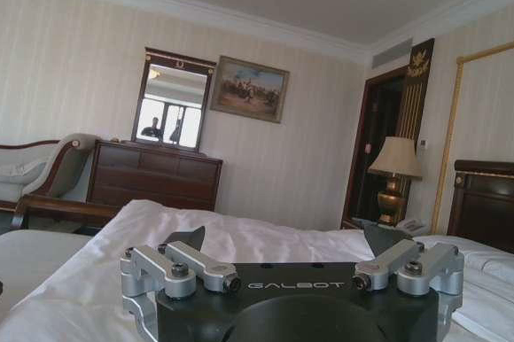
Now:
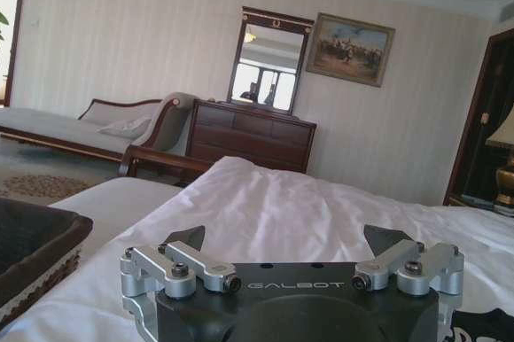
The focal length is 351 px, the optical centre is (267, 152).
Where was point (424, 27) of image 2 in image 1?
[314, 70]
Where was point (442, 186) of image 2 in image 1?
[339, 210]
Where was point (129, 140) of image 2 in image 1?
[20, 186]
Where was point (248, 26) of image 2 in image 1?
[152, 66]
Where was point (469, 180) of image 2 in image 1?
[359, 203]
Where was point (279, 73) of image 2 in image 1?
[185, 107]
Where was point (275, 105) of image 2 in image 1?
[181, 142]
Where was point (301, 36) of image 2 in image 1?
[205, 77]
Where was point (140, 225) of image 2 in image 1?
[51, 281]
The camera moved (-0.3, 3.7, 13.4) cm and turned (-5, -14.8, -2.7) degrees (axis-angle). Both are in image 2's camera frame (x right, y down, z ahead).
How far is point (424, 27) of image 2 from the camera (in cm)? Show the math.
In image 1: (314, 70)
Lens distortion: small
Without the rotation = (314, 70) rotated by (5, 14.8, 2.7) degrees = (420, 34)
Disparity in y = 34 − 27 = 7 px, too small to triangulate
Depth by eye ≈ 350.7 cm
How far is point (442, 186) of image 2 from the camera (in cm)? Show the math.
In image 1: (339, 210)
Lens distortion: small
Without the rotation = (339, 210) rotated by (5, 14.8, 2.7) degrees = (437, 188)
Disparity in x = 437 − 442 = -5 px, too small to triangulate
Depth by eye ≈ 366.1 cm
